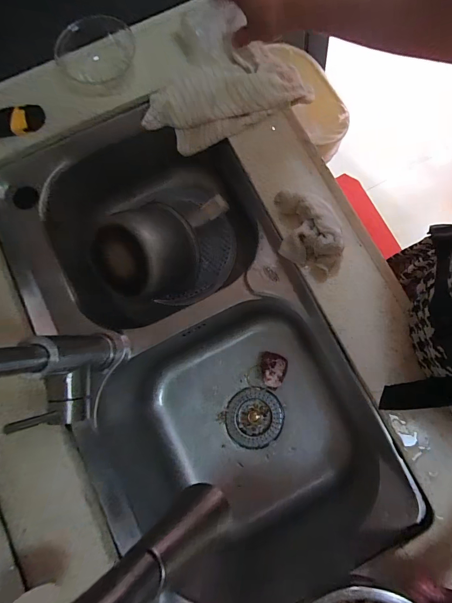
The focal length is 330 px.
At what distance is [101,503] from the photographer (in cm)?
47.6

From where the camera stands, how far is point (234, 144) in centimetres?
49.9

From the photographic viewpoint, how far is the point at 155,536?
23.2 cm

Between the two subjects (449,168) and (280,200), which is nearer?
(280,200)

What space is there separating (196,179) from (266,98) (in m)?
0.216

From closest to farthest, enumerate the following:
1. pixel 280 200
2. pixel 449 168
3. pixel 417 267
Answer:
1. pixel 417 267
2. pixel 280 200
3. pixel 449 168

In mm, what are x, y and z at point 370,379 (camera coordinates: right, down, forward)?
(198, 103, 419)

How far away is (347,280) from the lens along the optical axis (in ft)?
1.443

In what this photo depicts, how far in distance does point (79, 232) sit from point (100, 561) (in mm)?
506

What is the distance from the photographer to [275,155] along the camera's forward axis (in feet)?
1.597

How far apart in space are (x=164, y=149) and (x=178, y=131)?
77 mm

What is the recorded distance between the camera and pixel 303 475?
58.4cm

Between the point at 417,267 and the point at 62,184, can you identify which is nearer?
the point at 417,267

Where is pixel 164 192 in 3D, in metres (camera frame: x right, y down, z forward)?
(-0.110, -0.221, 0.678)

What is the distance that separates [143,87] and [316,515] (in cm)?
75.4

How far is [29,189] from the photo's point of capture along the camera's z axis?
589 mm

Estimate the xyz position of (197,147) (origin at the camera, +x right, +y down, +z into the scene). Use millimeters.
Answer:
(-38, -255, 545)

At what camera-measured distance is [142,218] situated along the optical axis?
1.790 ft

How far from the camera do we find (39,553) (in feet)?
1.508

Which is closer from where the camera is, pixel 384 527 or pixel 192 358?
pixel 384 527

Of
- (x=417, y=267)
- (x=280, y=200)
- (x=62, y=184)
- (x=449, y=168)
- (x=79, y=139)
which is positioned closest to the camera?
(x=417, y=267)

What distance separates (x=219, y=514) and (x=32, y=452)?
0.299 m

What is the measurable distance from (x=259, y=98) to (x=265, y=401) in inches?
20.48
